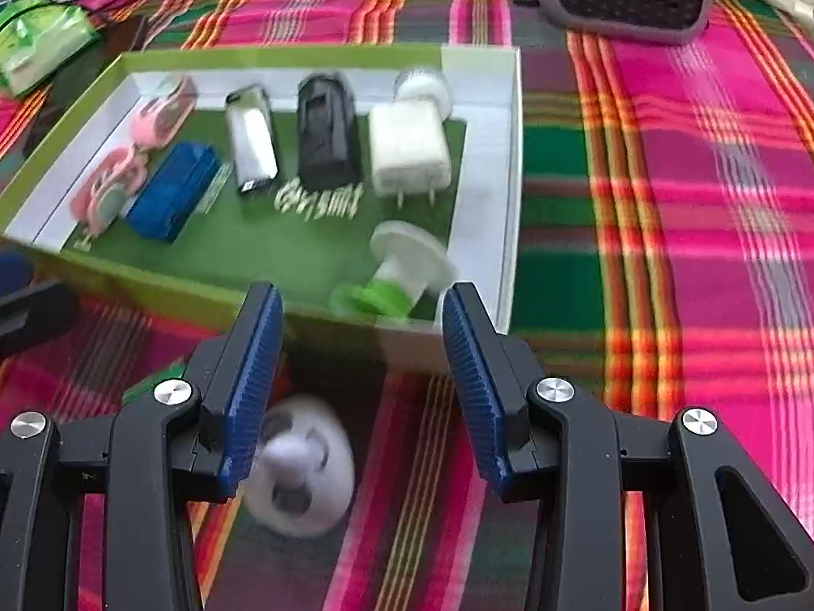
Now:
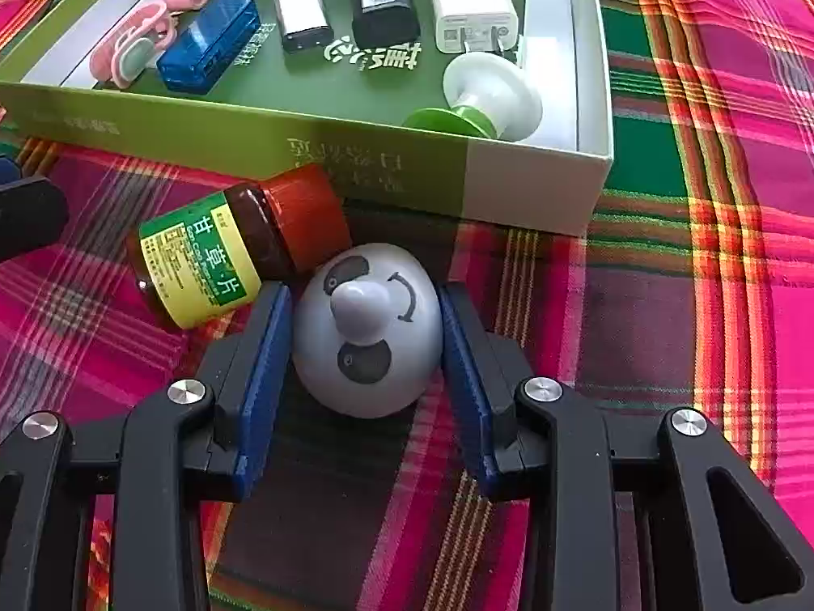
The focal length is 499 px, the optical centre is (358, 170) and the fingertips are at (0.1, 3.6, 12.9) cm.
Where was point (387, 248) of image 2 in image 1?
[315, 401]
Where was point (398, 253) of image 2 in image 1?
[322, 408]
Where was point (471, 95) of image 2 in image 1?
[389, 267]
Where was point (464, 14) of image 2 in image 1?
[397, 164]
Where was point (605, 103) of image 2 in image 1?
[508, 274]
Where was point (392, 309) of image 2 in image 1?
[309, 462]
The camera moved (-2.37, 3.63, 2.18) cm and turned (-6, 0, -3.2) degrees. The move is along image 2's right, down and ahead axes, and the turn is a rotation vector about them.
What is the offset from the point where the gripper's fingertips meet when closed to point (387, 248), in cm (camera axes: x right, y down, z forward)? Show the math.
In image 1: (315, 401)
Lens distortion: too large to triangulate
Estimated depth ≈ 12.2 cm
Right of the camera = (x - centre x) · depth / focal length = (387 - 358) · 12.2 / 499 = 0.7 cm
Down from the camera = (y - centre y) · depth / focal length = (248 - 170) · 12.2 / 499 = 1.9 cm
Offset = (right, down, depth) - fingertips = (0.7, 1.9, 12.2) - (0.1, 3.6, 12.9) = (0.6, -1.7, -0.7) cm
Between the fingers? no
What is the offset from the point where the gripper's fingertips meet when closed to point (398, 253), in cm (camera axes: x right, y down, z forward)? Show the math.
In image 1: (322, 408)
Lens distortion: too large to triangulate
Estimated depth ≈ 11.9 cm
Right of the camera = (x - centre x) · depth / focal length = (398 - 358) · 11.9 / 499 = 1.0 cm
Down from the camera = (y - centre y) · depth / focal length = (253 - 170) · 11.9 / 499 = 2.0 cm
Offset = (right, down, depth) - fingertips = (1.0, 2.0, 11.9) - (0.1, 3.6, 12.9) = (0.9, -1.6, -1.0) cm
Between the fingers? no
